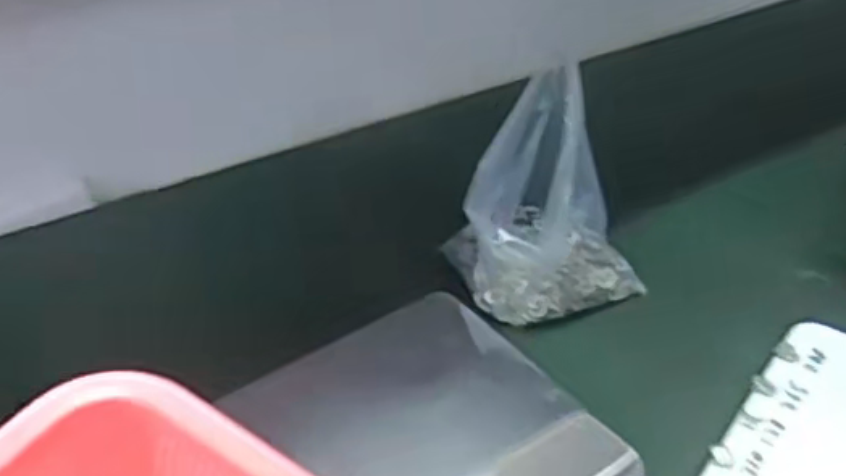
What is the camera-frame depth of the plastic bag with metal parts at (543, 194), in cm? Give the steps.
Opposite edges: (531, 77), (600, 307)
Real span across the view ≈ 22.4 cm
Apparent span = √((600 - 531)² + (307 - 77)²) = 240 px
Focal length ≈ 910 px
Depth = focal length · real span / apparent span = 910 · 22.4 / 240 = 84.9 cm
